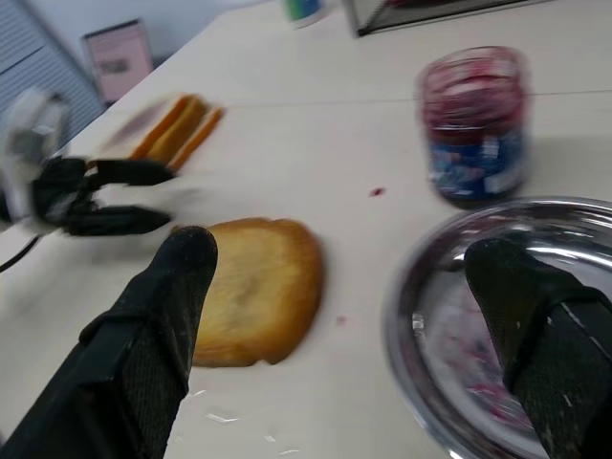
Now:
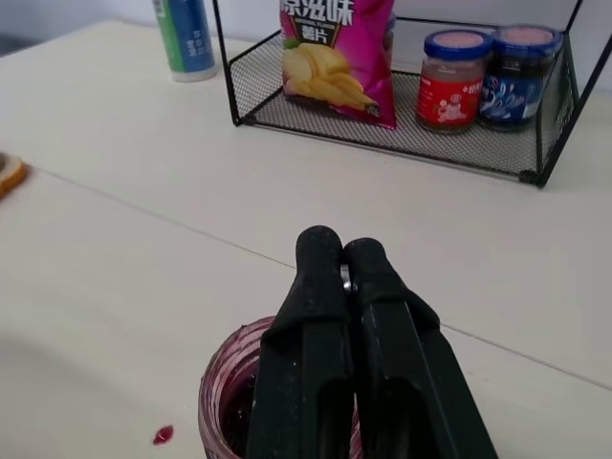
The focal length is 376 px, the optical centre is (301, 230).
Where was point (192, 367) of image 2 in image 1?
[383, 163]
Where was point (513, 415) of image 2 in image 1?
out of view
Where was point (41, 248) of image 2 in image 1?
[251, 143]
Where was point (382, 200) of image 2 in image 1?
[500, 40]
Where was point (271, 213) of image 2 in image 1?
[408, 77]
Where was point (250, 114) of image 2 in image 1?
[368, 25]
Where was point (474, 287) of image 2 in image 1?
[599, 64]
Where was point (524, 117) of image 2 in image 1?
out of view
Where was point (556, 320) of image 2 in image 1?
out of view
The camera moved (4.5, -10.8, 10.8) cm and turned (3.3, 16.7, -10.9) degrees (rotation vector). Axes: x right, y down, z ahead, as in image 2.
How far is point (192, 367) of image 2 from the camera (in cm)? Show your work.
Same point in image 1: (383, 163)
Lens distortion: small
With the camera's turn undone = (383, 163) rotated by (-3.3, -16.7, 10.9) degrees = (281, 192)
Disparity in y = 192 - 367 = -175 px
Pixels from centre = 192 - 230 = -38 px
Depth = (focal length * move down - pixels from centre * move ahead) / disparity = (376 * (-10.8) - (-38) * 10.8) / (-175) = (-4060.8 - (-410.4)) / (-175) = -3650.4 / (-175) = 20.9 cm
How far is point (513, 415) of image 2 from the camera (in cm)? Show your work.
Same point in image 1: out of view, so can't triangulate
Estimated depth ~ 18.1 cm
